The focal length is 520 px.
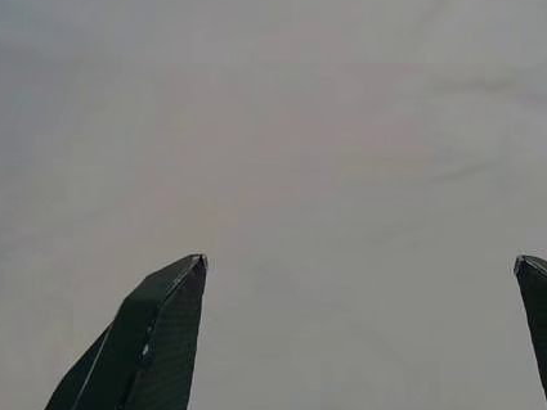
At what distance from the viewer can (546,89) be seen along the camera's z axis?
360mm

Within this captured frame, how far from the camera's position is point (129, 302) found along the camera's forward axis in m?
0.085

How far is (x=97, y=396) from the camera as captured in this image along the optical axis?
0.071 m

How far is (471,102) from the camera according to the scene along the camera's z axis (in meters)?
0.362

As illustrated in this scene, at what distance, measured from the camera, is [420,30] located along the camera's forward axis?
42.3 centimetres

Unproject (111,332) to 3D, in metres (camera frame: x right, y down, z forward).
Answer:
(-0.024, 0.019, 0.080)

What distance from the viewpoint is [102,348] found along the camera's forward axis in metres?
0.077

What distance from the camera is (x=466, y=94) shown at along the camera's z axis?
1.207 feet

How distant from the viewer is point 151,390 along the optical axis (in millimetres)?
77

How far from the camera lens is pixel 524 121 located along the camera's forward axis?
0.344m
